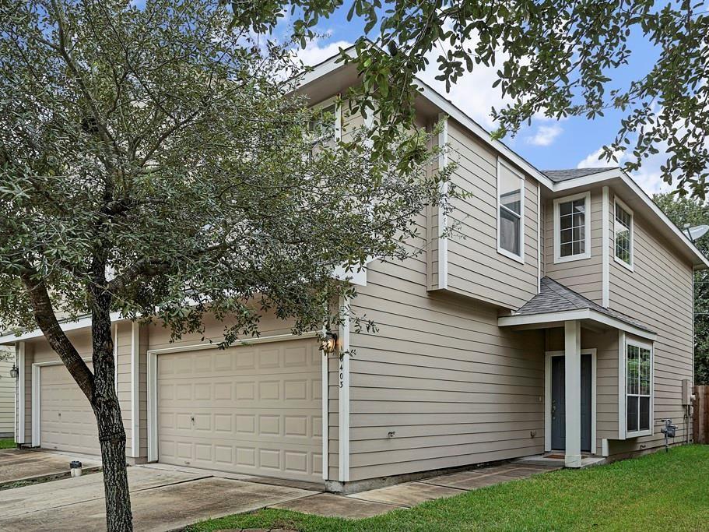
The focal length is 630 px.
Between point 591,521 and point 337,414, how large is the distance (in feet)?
9.81

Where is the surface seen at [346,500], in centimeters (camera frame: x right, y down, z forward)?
(-9, 264, 714)

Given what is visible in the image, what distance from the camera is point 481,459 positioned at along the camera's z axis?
9.98m

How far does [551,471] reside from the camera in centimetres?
949

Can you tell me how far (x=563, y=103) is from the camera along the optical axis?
4909mm

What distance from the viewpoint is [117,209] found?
183 inches

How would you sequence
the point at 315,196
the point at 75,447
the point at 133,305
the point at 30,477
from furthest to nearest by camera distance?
the point at 75,447 → the point at 30,477 → the point at 315,196 → the point at 133,305

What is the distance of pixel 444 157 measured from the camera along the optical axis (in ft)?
29.4

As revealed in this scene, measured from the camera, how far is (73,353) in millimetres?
5216

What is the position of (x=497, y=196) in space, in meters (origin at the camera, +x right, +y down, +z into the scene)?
(2.38, -1.15, 10.49)

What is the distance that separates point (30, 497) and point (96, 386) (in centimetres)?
399

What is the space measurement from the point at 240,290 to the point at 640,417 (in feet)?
31.1

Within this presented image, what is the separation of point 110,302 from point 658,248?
1279cm

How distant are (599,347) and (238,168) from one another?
8.45m

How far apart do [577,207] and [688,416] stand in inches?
274

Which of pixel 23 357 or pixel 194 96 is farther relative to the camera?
pixel 23 357

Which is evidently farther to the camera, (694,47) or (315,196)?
(315,196)

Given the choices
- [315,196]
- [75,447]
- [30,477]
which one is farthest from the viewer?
[75,447]

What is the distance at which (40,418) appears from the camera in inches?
544

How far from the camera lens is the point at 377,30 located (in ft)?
16.4

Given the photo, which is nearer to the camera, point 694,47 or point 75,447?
point 694,47

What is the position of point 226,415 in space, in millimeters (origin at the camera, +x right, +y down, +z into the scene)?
(-1897, 2208, 9388)

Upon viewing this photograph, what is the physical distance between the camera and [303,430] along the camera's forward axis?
827cm
